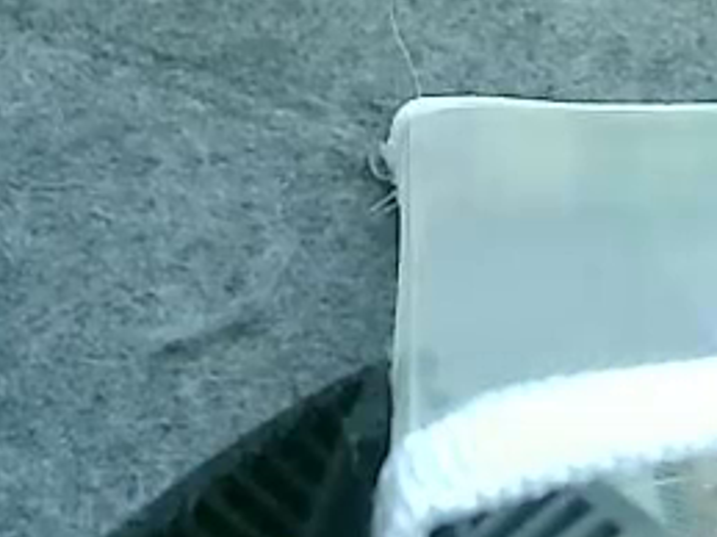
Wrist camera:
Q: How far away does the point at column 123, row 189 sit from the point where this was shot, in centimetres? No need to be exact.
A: That's 30 centimetres.
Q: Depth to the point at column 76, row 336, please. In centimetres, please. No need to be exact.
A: Depth: 30 centimetres.
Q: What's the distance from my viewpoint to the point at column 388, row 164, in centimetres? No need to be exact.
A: The point at column 388, row 164 sits about 30 centimetres away.
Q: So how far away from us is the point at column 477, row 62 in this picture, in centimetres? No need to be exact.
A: The point at column 477, row 62 sits about 30 centimetres away.
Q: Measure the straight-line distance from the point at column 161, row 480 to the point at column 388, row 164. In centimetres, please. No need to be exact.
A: ~9 centimetres
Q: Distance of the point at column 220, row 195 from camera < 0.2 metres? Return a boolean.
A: False
